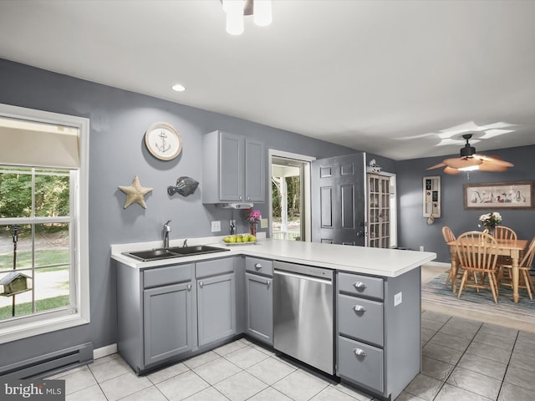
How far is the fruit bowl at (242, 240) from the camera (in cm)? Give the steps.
Edges: (222, 241), (256, 238)
Real size ≈ 37.5 cm
Size in pixels = √((256 - 222)² + (241 - 238)²) = 34 px
Focal length ≈ 310 px
Distance from the camera = focal length × real size / size in pixels = 310 × 37.5 / 34 = 341.9 cm
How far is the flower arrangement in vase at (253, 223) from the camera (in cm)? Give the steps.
Edges: (251, 207), (254, 235)
Real size ≈ 34.2 cm
Size in pixels = √((254 - 251)² + (235 - 207)²) = 28 px
Distance from the camera = focal length × real size / size in pixels = 310 × 34.2 / 28 = 378.6 cm
